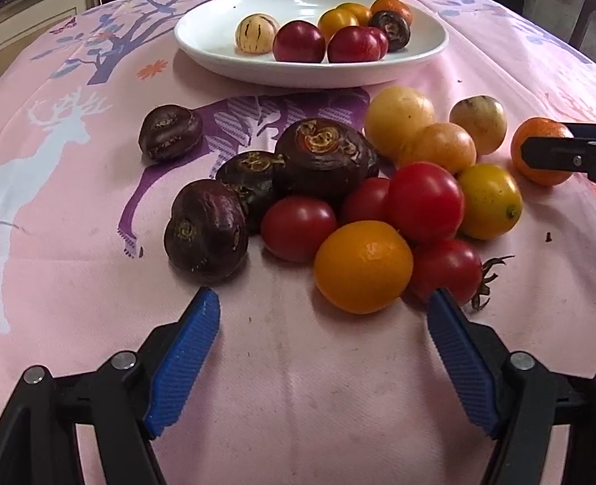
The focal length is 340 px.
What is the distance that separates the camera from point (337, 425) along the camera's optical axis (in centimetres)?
10.8

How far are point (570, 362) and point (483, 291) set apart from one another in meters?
0.057

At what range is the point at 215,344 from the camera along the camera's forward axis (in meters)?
0.129

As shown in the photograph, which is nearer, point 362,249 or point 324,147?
point 362,249

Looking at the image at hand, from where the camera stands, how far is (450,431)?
4.01 inches

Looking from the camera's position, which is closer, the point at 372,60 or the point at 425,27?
the point at 372,60

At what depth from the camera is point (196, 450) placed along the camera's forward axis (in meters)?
0.102

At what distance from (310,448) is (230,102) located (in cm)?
21.9

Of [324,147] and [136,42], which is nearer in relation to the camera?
[324,147]

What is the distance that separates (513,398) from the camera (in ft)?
0.206

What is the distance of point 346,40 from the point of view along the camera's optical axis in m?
0.209

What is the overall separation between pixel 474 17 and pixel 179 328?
1.747 ft

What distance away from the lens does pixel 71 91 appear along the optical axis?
256 millimetres

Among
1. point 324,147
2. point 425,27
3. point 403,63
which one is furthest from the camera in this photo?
point 425,27

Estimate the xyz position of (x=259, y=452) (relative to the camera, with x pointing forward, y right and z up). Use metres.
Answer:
(0.103, -0.015, -0.074)

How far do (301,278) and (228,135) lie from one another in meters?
0.113

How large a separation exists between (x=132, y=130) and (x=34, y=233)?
10.2cm

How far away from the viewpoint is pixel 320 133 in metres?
0.140

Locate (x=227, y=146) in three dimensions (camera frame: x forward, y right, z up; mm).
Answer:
(201, -45, 59)

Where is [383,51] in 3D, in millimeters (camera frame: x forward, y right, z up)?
(234, 67, 152)

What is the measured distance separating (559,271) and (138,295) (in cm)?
20.5

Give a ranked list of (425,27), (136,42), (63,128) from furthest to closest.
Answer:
(136,42) → (425,27) → (63,128)

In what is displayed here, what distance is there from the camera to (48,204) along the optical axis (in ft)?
0.558
